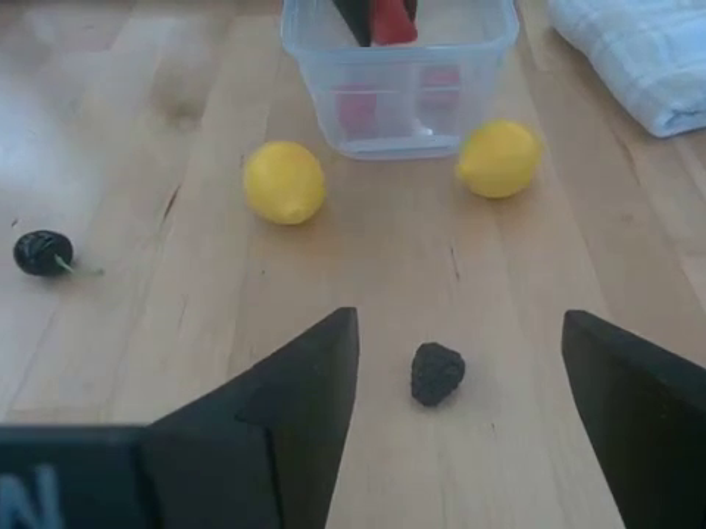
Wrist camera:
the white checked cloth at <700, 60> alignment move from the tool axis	Right by 7.0 inches and up by 2.8 inches.
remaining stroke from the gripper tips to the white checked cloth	9.6 inches.
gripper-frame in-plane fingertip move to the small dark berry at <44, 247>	Left by 7.8 inches and down by 0.9 inches.
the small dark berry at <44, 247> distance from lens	9.6 inches.
